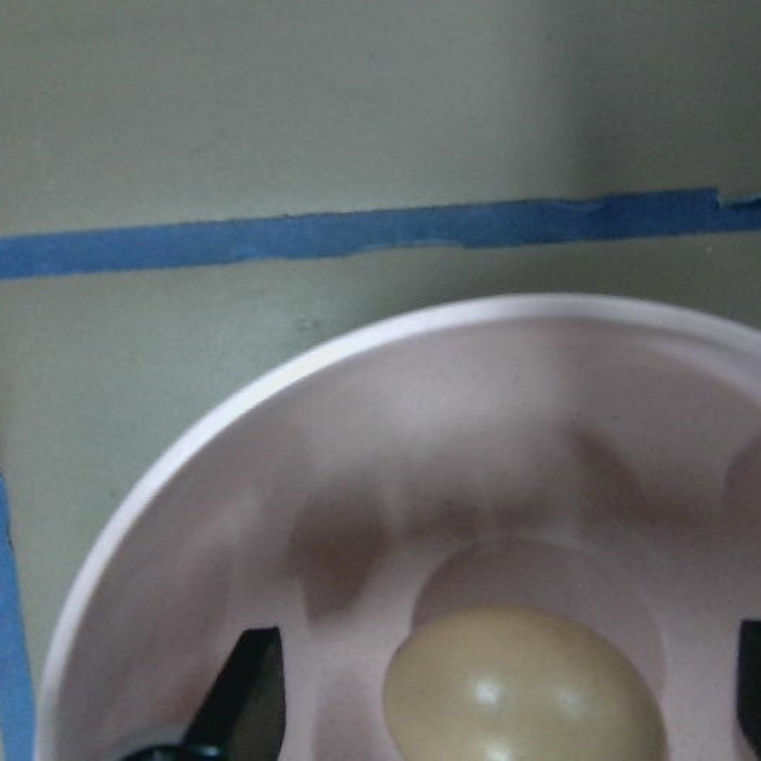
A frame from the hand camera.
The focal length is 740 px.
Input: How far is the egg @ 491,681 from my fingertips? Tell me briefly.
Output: That's about 1.7 centimetres.
